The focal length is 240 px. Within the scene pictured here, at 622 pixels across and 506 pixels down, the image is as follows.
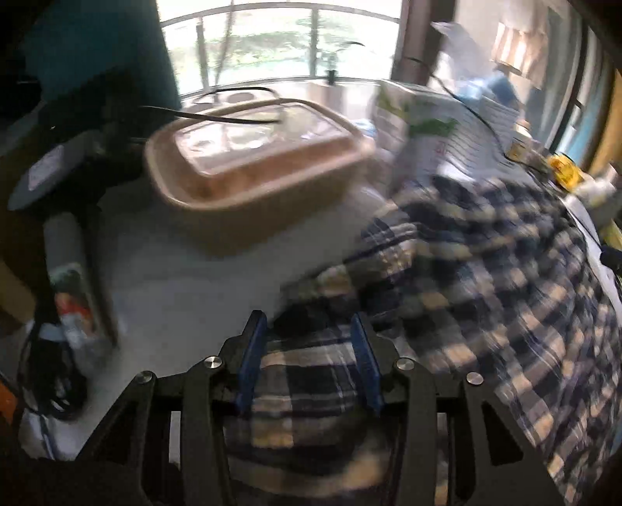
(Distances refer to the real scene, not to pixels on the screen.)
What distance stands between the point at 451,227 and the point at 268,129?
0.160m

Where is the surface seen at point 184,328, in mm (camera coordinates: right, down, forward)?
(-79, 45, 131)

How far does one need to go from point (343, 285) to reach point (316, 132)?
11.7 cm

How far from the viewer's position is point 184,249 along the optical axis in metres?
0.167

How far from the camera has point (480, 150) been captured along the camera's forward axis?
0.228 metres

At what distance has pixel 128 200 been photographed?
0.201 m

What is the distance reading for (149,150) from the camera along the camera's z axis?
12.7cm

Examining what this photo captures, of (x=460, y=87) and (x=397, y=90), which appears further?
(x=460, y=87)

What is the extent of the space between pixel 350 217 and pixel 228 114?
13.7 cm

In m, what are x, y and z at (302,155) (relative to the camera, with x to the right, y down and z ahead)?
(-0.005, -0.067, 0.149)

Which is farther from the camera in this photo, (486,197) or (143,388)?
(486,197)

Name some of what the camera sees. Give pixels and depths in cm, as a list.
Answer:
- plaid pants [486, 273]: 14.7 cm
- brown food box [257, 167]: 13.4 cm

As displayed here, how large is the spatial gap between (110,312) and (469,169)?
415 mm

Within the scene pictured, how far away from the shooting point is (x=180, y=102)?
17.3cm

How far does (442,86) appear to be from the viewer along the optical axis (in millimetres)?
212

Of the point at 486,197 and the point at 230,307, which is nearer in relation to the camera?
the point at 230,307

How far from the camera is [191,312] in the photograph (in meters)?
0.138

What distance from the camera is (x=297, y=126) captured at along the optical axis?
0.167 m
